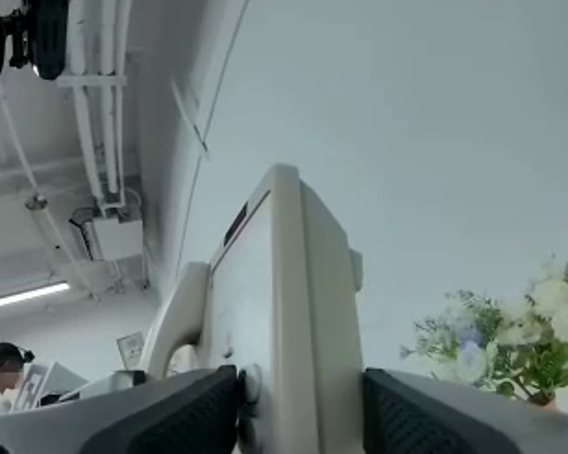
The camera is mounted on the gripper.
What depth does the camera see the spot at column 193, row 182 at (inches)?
67.0 in

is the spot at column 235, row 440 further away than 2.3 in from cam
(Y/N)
Y

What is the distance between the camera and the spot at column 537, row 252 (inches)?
13.1 in

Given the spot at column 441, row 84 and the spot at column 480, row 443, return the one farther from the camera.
the spot at column 441, row 84

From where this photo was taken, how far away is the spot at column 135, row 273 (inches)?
186.6 in

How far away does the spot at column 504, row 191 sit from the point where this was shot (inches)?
14.6 in

